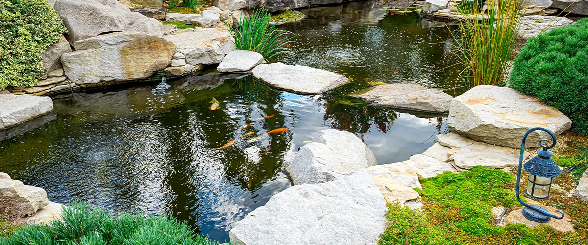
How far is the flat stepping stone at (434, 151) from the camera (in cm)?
414.5
